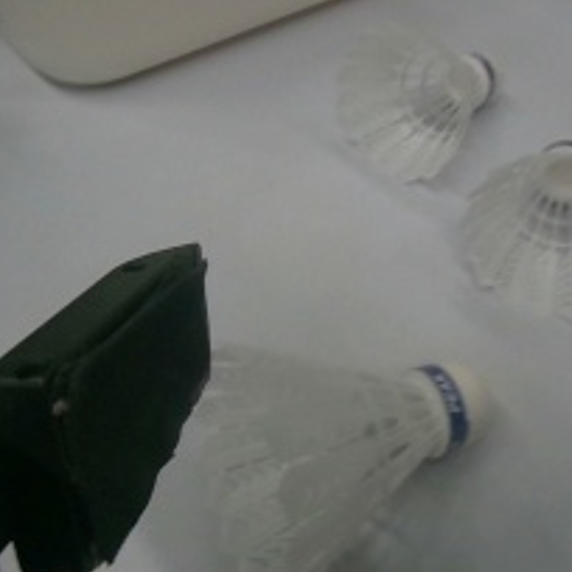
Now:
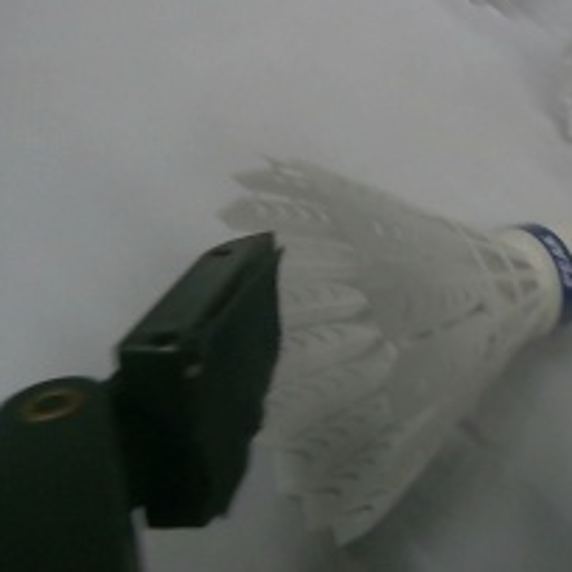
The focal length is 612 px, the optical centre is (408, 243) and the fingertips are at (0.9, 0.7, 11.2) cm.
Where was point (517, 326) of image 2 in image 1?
[412, 446]
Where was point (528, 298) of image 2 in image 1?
[421, 424]
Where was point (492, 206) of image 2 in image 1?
[417, 347]
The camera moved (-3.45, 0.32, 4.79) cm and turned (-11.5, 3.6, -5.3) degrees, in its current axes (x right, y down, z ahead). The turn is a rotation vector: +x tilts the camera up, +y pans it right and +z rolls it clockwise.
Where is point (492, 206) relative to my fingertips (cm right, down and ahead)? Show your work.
Match in image 1: (417, 347)
Lens distortion: small
With the camera's turn undone = (417, 347) rotated by (11.5, -3.6, 5.3) degrees = (375, 222)
Shift in x = 375 - 492 = -117 px
Pixels from centre = 375 - 408 = -33 px
Depth = (focal length · move right - pixels from centre · move ahead) / shift = (612 · (-3.45) - (-33) · 4.79) / (-117) = (-2111.4 - (-158.07)) / (-117) = -1953.33 / (-117) = 16.7 cm
Right of the camera = (x - centre x) · depth / focal length = (492 - 408) · 16.7 / 612 = 2.3 cm
Down from the camera = (y - centre y) · depth / focal length = (206 - 243) · 16.7 / 612 = -1.0 cm
Offset = (right, down, depth) - fingertips = (2.3, -1.0, 16.7) - (0.9, 0.7, 11.2) = (1.4, -1.7, 5.5) cm
Between the fingers? no
